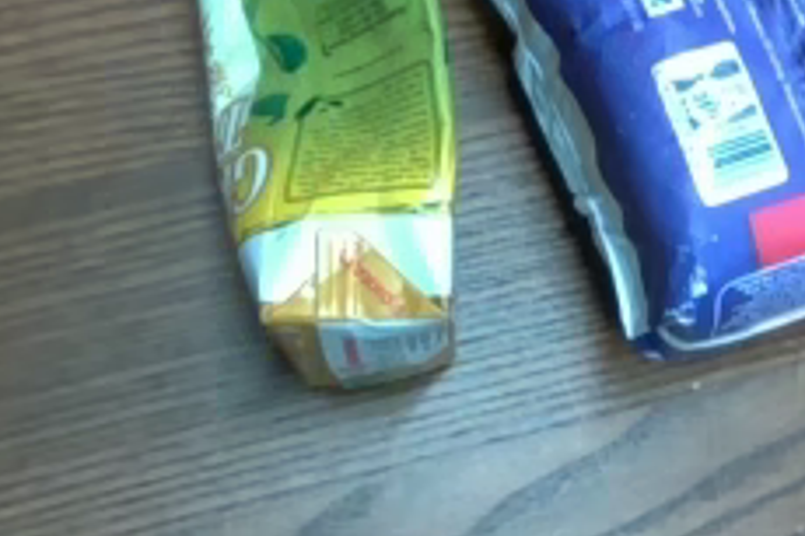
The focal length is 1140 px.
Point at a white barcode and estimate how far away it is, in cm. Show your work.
Location: (708, 92)
Opposite edges: (692, 52), (749, 195)
Apparent span = √((749 - 692)² + (195 - 52)²) = 154 px
True span ≈ 3.2 cm
Distance from the camera = focal length × true span / apparent span = 1140 × 3.2 / 154 = 23.7 cm
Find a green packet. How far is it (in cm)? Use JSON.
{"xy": [320, 15], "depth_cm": 24.0}
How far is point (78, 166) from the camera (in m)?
0.285
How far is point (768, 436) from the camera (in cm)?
27.4
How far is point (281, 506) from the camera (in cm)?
26.4
